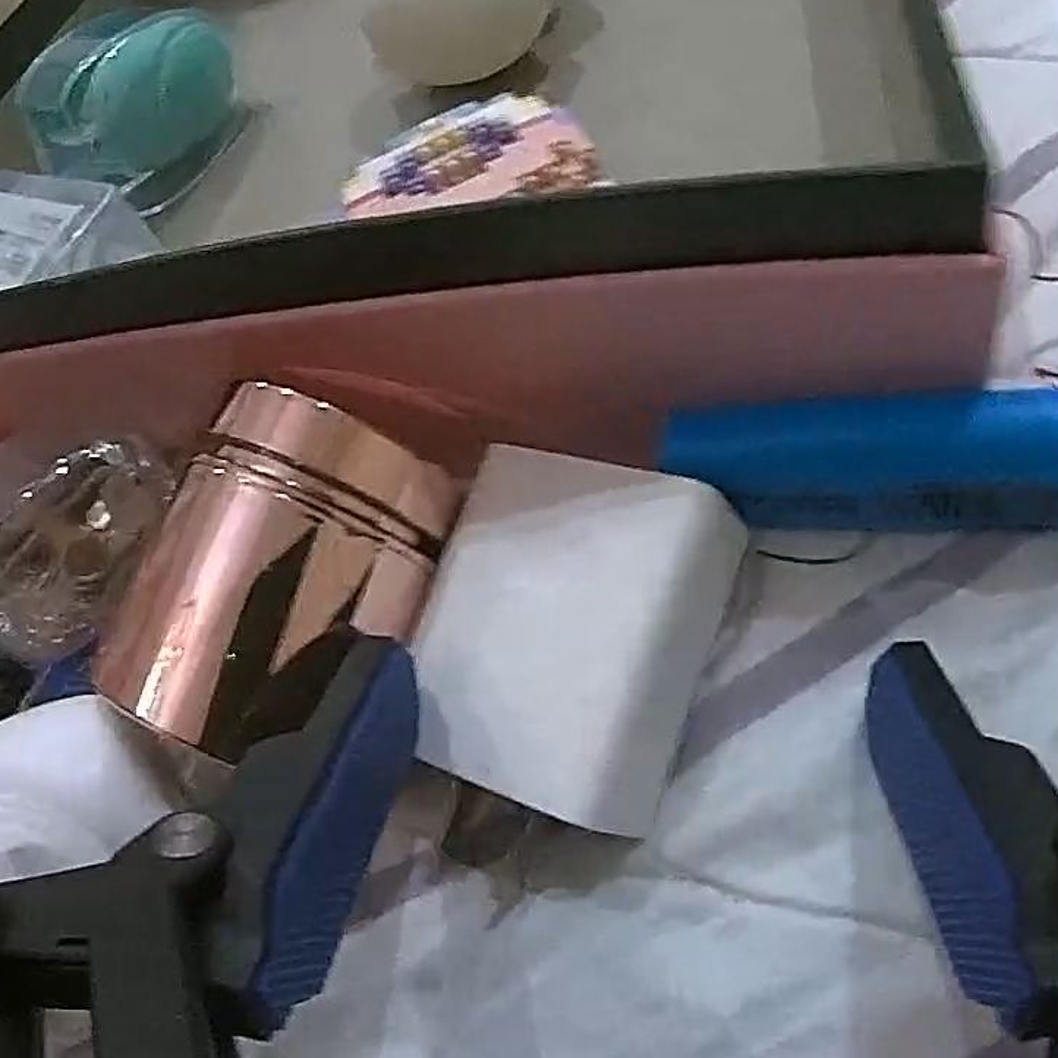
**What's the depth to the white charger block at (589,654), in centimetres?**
11.8 centimetres

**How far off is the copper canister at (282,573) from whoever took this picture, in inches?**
4.5 inches

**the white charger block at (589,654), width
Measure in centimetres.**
4.0 centimetres

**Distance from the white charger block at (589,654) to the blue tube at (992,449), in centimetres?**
6.4 centimetres

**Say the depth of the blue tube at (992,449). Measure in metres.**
0.123 metres

